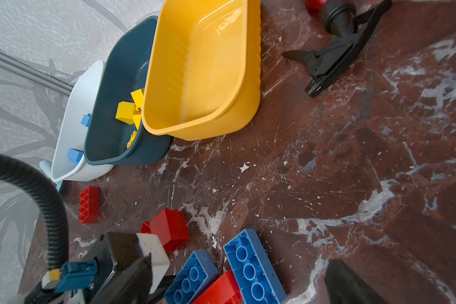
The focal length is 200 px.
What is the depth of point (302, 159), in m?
0.211
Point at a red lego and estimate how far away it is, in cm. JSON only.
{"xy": [220, 298], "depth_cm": 18.7}
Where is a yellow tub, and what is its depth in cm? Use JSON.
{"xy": [202, 87], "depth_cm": 32.3}
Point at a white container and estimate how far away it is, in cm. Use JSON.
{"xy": [81, 105], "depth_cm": 51.4}
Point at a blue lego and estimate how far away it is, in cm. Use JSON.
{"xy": [264, 296], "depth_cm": 17.8}
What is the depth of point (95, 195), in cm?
42.3
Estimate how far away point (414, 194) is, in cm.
15.7
